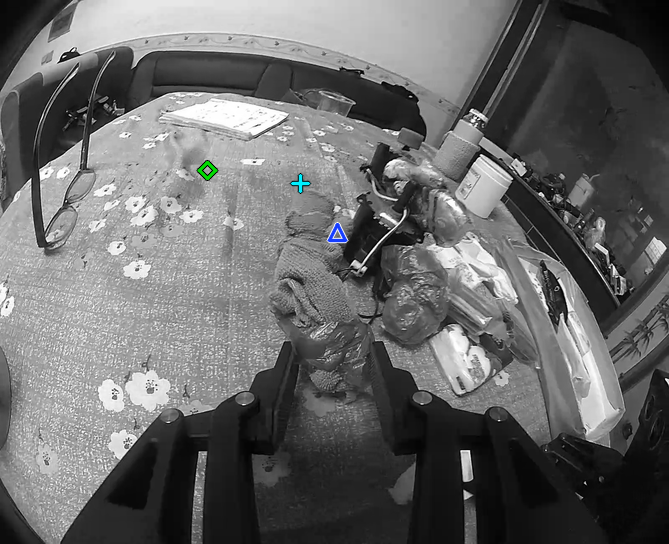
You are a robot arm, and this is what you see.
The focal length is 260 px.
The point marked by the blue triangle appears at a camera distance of 18.1 centimeters.
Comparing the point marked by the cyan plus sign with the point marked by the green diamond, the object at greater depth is the point marked by the cyan plus sign.
